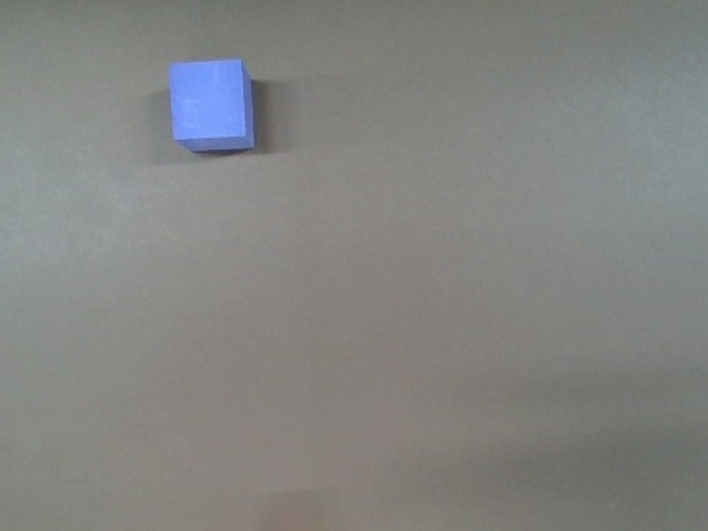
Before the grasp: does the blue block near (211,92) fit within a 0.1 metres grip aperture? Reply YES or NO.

YES.

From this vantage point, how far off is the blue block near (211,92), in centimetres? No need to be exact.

51 centimetres.

